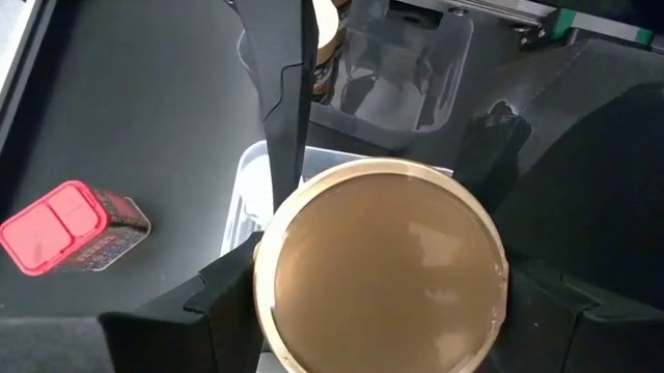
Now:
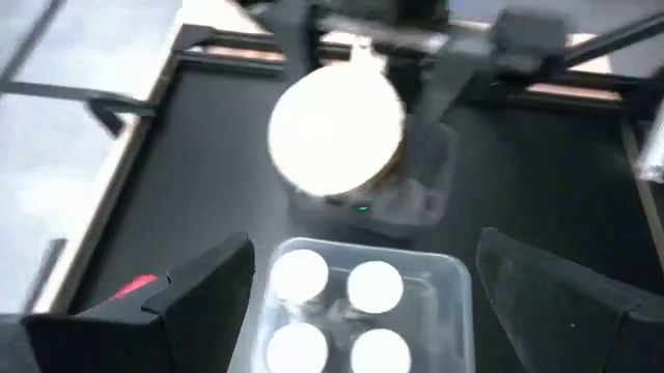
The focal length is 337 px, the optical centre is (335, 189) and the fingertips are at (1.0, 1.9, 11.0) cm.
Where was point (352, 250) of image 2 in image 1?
[337, 157]
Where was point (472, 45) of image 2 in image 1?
out of view
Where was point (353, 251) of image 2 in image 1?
[338, 158]
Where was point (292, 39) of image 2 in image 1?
out of view
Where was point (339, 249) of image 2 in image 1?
[321, 156]
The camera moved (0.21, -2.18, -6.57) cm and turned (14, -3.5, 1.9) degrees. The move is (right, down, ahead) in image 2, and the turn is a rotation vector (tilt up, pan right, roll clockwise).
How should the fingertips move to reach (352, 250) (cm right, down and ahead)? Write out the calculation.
Match in image 1: (337, 157)
Lens distortion: small
Corrected for the turn = (337, 157) rotated by (-14, 3.5, -1.9) degrees = (358, 239)
Shift in y = 239 - 250 = -11 px
Pixels from centre = 239 - 189 = 50 px
Depth = (focal length * move down - pixels from centre * move ahead) / shift = (337 * (-2.18) - 50 * (-6.57)) / (-11) = (-734.66 - (-328.5)) / (-11) = -406.16 / (-11) = 36.9 cm
Right of the camera = (x - centre x) * depth / focal length = (352 - 335) * 36.9 / 337 = 1.9 cm
Down from the camera = (y - centre y) * depth / focal length = (250 - 189) * 36.9 / 337 = 6.7 cm
Offset = (right, down, depth) - fingertips = (1.9, 6.7, 36.9) - (1.0, 1.9, 11.0) = (0.9, 4.8, 25.9) cm
Would the fingertips close on that exact spot? no
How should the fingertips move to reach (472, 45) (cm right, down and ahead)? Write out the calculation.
Match in image 1: out of view, so can't triangulate
Depth ~ 16.5 cm
Right of the camera ~ 6.8 cm
Down from the camera ~ -7.2 cm
Offset = (right, down, depth) - fingertips = (6.8, -7.2, 16.5) - (1.0, 1.9, 11.0) = (5.8, -9.1, 5.5) cm
Would the fingertips close on that exact spot? no
